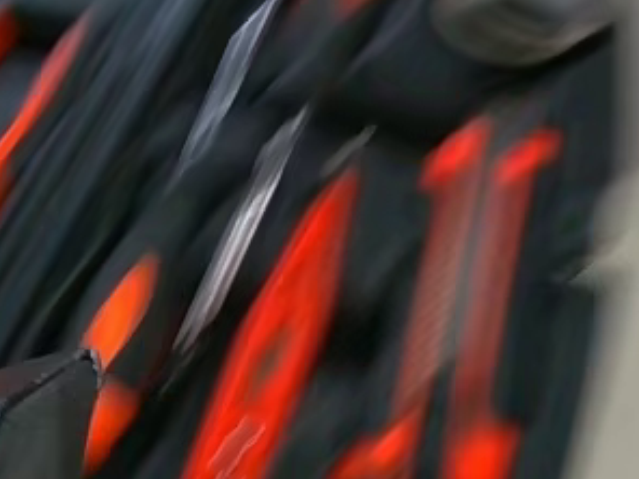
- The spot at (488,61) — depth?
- around 26.8 centimeters
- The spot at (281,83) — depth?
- around 25.5 centimeters
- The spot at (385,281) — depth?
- around 22.1 centimeters
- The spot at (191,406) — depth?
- around 19.8 centimeters
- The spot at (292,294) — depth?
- around 21.3 centimeters
